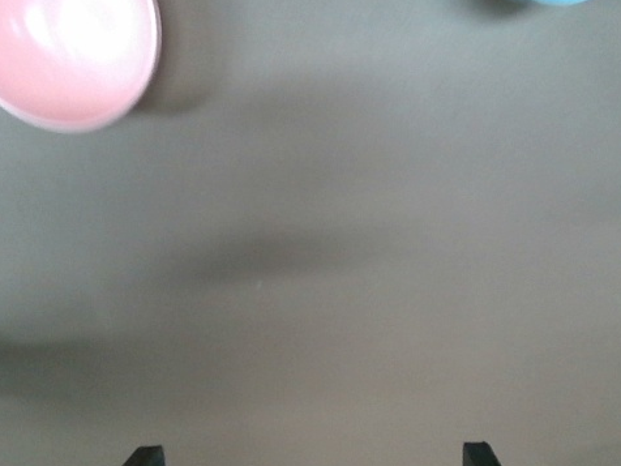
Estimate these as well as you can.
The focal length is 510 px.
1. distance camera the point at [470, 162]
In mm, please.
Around 389 millimeters.
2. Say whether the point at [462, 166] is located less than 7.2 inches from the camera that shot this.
Nope.
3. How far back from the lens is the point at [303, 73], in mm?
382 millimeters, roughly.
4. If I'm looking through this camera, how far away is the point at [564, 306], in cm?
It's 41.8 centimeters away.
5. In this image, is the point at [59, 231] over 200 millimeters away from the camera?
Yep.
